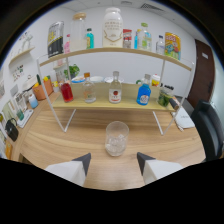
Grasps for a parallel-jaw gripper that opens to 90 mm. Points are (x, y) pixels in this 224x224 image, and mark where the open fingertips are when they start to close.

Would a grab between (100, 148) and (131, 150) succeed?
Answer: No

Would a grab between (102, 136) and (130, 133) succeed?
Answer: Yes

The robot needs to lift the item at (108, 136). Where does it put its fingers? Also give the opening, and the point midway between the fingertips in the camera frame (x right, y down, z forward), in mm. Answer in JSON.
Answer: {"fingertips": [[103, 133], [131, 136]], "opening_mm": 82, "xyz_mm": [15, 66, 247]}

